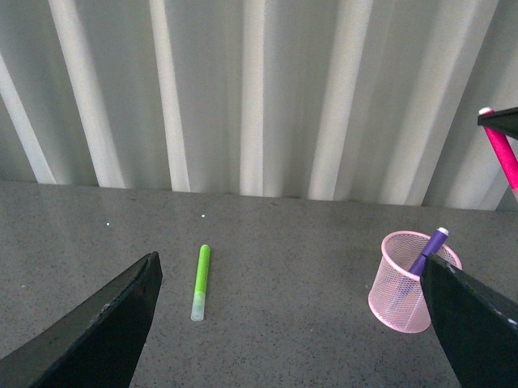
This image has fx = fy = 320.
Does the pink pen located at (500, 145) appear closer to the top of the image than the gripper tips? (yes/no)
Yes.
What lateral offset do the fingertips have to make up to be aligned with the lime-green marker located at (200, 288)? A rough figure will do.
Left: 9 cm.
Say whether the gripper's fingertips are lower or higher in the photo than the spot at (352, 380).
Higher.
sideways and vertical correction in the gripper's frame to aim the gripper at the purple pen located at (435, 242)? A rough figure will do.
Right: 21 cm / down: 17 cm.
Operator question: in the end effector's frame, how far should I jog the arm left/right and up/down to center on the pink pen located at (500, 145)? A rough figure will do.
Right: 20 cm / down: 3 cm.
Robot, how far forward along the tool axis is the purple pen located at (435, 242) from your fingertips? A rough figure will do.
About 24 cm.
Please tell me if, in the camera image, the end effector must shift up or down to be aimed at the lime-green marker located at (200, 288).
Down.
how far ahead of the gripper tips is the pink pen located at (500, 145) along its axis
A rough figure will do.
About 18 cm.
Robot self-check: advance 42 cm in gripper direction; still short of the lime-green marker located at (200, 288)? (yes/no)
No.
